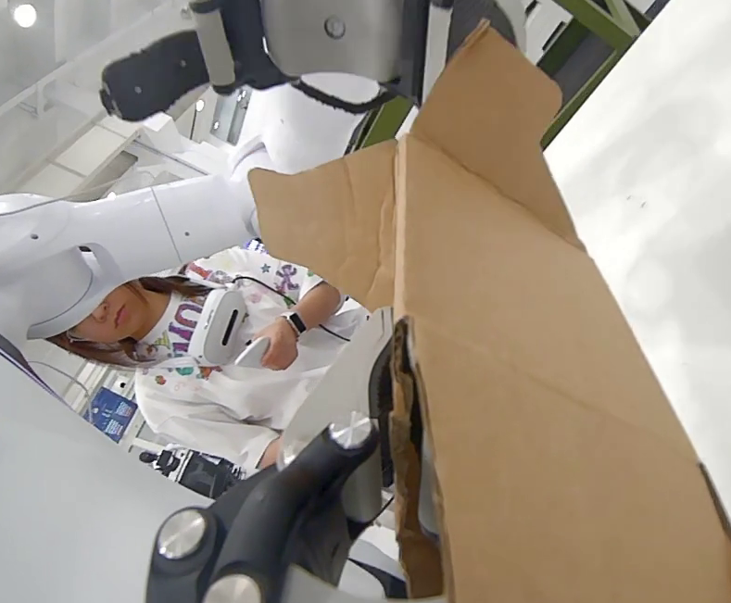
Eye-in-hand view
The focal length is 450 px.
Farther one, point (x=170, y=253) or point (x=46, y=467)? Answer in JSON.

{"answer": "point (x=170, y=253)"}

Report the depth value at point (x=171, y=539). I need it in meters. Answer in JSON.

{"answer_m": 0.071}

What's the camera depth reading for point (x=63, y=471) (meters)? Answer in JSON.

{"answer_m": 0.362}

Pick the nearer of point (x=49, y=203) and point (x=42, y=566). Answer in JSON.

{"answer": "point (x=42, y=566)"}

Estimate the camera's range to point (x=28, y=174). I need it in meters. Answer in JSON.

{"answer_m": 4.930}

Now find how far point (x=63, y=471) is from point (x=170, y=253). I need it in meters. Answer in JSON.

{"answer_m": 0.226}

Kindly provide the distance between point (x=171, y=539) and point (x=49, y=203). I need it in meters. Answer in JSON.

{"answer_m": 0.503}

